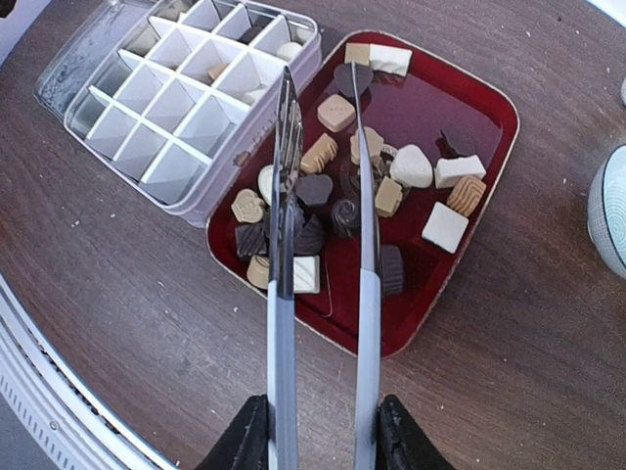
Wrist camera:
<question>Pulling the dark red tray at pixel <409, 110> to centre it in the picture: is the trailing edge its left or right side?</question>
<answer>right</answer>
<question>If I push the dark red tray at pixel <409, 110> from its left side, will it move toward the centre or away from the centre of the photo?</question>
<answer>away from the centre</answer>
